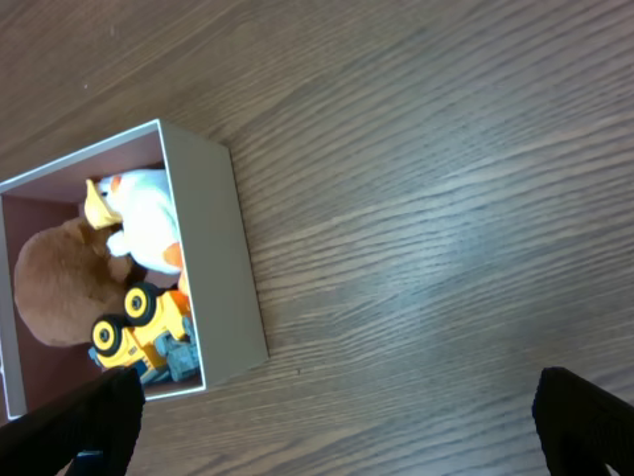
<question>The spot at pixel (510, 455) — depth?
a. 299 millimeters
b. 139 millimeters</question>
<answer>a.</answer>
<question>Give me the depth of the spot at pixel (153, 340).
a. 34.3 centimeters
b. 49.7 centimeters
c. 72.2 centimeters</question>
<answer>a.</answer>
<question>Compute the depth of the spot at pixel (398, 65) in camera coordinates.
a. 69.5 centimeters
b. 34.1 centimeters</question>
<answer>b.</answer>
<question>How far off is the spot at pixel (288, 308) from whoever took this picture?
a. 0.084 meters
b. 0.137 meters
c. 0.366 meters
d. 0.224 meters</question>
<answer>c.</answer>
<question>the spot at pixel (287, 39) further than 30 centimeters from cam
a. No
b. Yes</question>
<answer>b.</answer>
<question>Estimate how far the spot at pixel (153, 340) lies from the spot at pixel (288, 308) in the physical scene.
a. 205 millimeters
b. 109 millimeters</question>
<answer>b.</answer>
